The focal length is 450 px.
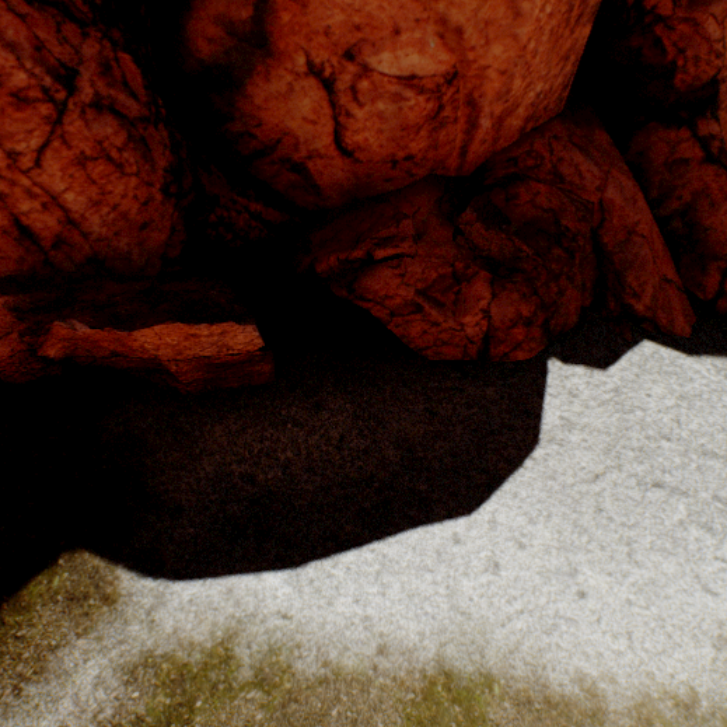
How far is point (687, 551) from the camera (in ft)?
29.1

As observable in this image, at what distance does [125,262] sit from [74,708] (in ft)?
29.7

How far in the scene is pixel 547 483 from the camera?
374 inches

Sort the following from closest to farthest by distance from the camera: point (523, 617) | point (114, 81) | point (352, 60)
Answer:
point (523, 617) → point (114, 81) → point (352, 60)

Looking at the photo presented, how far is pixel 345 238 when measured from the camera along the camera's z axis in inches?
492

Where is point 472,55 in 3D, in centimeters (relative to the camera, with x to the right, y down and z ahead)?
(300, -846, 1209)

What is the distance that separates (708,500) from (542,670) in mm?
5908

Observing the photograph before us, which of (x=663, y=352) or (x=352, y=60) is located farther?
(x=663, y=352)

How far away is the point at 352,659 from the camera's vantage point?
6896mm

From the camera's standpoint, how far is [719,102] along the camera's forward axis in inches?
657

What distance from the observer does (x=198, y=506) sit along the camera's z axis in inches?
328

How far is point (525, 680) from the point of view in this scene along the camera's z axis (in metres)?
6.73

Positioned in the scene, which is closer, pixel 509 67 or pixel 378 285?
pixel 378 285

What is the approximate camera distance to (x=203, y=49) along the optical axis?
40.3 ft

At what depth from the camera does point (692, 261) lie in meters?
16.0

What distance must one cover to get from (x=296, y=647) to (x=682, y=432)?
10121mm

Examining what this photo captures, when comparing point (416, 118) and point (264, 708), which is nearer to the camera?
point (264, 708)

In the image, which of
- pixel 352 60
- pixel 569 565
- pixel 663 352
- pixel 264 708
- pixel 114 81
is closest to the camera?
pixel 264 708

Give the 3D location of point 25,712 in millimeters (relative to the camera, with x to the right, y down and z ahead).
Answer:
(-4509, 4654, 6131)

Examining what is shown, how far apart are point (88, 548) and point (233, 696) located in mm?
3147

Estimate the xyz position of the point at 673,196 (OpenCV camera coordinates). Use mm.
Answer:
(11403, -6153, 16277)

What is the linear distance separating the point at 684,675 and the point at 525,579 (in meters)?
2.55

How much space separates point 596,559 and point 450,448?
334 cm
